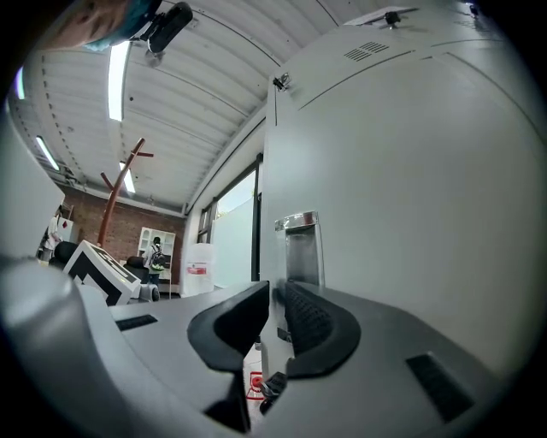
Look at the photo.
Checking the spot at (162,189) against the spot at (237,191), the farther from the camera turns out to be the spot at (162,189).
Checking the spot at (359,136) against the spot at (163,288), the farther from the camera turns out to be the spot at (163,288).
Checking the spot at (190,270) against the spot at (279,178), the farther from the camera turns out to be the spot at (190,270).
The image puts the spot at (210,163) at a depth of two hundred twenty-four centimetres.
